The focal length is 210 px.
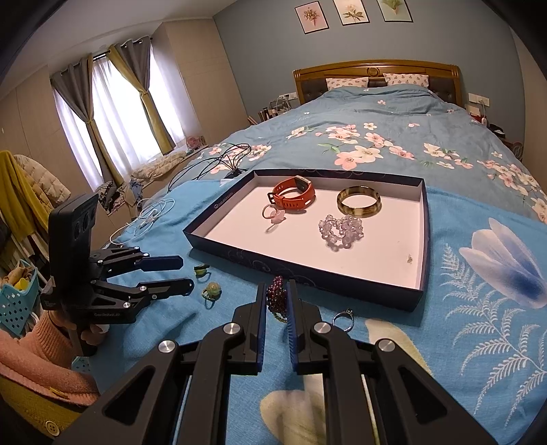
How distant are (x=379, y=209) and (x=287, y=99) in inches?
100.66

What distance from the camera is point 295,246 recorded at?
24.7 cm

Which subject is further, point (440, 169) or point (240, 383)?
point (440, 169)

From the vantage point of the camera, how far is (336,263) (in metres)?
0.210

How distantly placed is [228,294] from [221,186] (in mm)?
299

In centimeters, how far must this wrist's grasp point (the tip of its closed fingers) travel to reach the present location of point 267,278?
9.2

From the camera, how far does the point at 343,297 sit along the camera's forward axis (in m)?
0.178

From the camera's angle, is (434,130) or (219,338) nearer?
(219,338)

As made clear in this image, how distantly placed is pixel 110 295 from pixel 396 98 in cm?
192.1

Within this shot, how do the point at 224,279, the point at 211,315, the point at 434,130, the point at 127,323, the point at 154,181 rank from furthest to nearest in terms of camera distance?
the point at 154,181
the point at 434,130
the point at 224,279
the point at 211,315
the point at 127,323

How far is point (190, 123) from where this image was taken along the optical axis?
2.233 metres

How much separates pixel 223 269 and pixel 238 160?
0.755 metres

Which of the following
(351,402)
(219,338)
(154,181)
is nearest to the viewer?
(351,402)

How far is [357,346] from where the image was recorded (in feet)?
0.235

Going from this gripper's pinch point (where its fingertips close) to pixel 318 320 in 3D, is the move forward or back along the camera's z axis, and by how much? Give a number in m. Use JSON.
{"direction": "back", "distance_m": 0.042}

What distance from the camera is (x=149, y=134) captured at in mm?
2036

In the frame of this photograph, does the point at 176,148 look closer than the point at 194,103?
No

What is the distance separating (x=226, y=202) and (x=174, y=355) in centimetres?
30.8

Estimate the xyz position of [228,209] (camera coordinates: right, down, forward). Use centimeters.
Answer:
(-7.8, -4.8, 35.2)

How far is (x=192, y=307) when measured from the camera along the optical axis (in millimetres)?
216

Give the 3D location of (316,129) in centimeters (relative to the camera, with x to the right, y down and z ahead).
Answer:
(16.4, -42.2, 74.0)

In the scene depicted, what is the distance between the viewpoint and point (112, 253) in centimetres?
21.0

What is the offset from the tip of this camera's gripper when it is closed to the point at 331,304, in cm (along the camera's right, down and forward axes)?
(4.9, 2.3, 4.8)

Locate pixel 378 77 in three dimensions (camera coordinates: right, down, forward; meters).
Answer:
(0.989, -1.520, 1.379)

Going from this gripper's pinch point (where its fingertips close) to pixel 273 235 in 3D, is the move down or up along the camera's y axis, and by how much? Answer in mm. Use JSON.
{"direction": "up", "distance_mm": 38}

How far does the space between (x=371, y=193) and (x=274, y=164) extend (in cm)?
38.8

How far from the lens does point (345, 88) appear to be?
152.3cm
